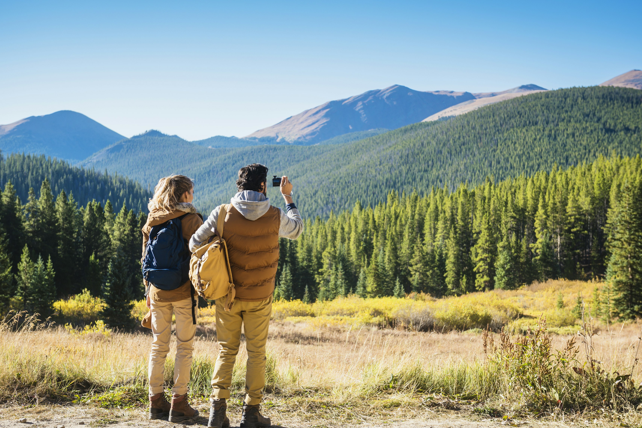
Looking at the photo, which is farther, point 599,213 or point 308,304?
point 599,213

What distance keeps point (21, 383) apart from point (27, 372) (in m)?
0.12

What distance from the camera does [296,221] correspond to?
3.97 meters

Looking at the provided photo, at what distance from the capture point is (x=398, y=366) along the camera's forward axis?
5.00 metres

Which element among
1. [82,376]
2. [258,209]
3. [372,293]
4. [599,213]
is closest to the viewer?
[258,209]

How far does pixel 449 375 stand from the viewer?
16.3ft

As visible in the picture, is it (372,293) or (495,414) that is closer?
(495,414)

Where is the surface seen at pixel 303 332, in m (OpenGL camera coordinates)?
(-0.86, -5.84, -20.10)

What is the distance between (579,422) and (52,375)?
5.50m

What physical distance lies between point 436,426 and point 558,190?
74.4 m

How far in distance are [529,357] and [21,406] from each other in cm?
531

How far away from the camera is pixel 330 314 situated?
28887 millimetres

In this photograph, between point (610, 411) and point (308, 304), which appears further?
point (308, 304)

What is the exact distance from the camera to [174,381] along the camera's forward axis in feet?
12.6

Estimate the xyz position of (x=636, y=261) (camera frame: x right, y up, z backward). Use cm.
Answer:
(2288, -348, -2996)

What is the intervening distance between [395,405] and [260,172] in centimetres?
290

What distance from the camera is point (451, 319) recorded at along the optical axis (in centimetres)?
2244

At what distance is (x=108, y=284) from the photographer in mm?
24653

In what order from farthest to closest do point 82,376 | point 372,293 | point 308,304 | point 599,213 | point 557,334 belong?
point 599,213 → point 372,293 → point 308,304 → point 557,334 → point 82,376

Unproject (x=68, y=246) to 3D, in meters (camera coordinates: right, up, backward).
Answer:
(-29.94, -3.83, -48.49)

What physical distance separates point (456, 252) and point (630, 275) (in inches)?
1312

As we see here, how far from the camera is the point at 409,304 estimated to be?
26.2 m

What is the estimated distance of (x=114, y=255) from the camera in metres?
43.5
